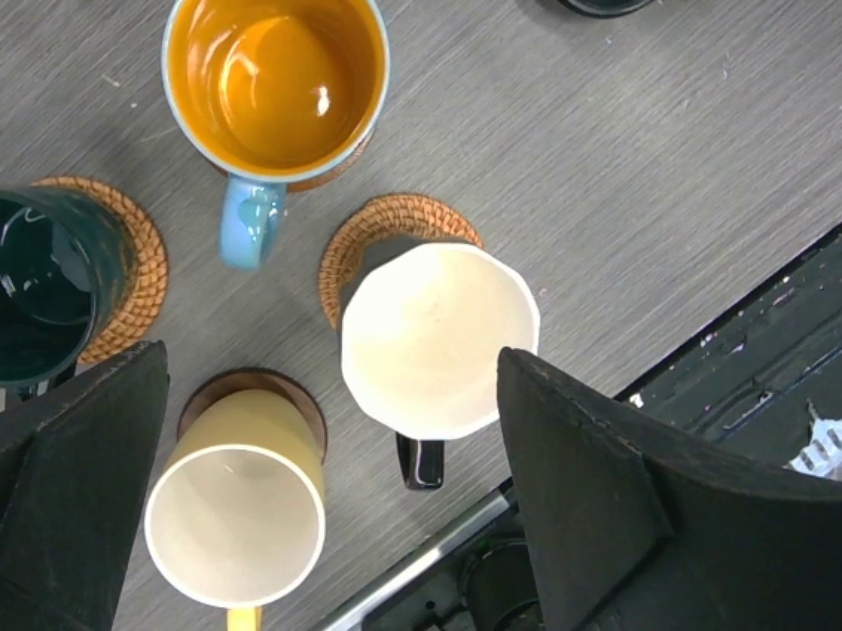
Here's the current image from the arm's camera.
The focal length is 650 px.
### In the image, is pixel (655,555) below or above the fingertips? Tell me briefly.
Pixel (655,555) appears below the fingertips in the image.

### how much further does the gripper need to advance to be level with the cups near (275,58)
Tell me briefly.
0.225m more.

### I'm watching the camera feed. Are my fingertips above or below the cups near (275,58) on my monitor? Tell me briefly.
The fingertips appear below the cups near (275,58) in the frame.

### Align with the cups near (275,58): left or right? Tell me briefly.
Left!

